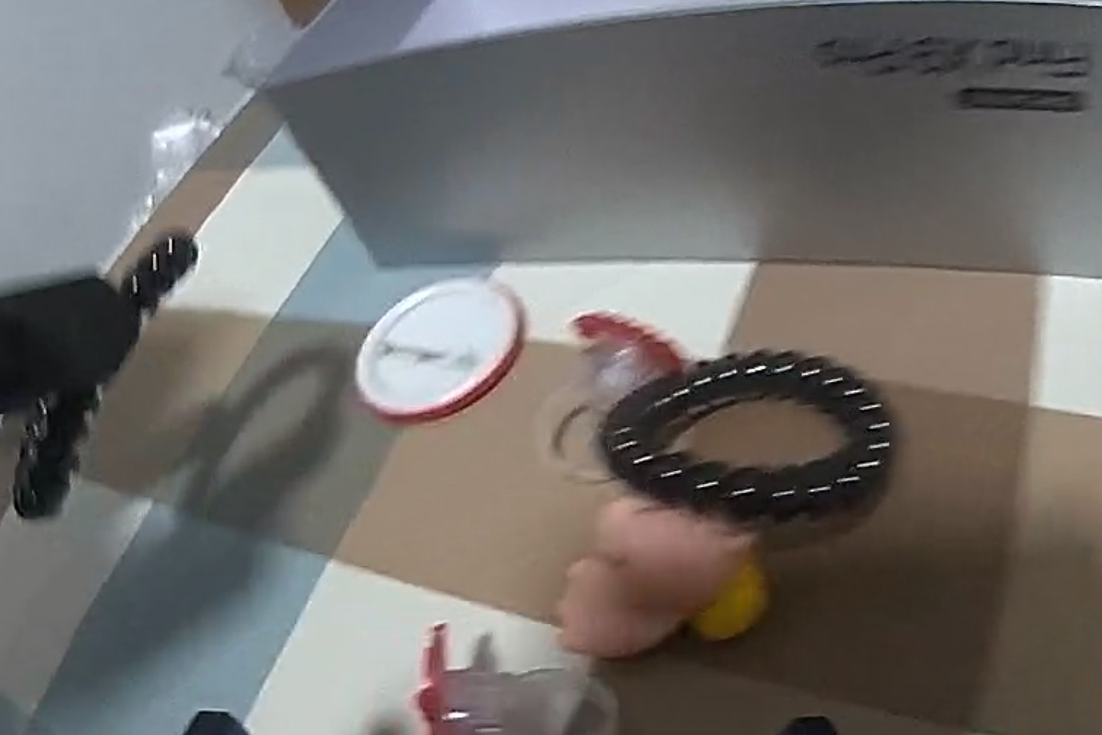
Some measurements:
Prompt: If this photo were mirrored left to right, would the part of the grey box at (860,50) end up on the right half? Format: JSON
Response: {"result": "no"}

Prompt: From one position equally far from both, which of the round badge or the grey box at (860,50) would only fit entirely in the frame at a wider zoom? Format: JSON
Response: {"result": "the grey box"}

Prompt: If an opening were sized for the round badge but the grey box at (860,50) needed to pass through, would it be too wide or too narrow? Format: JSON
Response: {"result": "too narrow"}

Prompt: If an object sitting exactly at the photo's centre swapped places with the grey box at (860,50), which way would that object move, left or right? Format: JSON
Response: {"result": "right"}

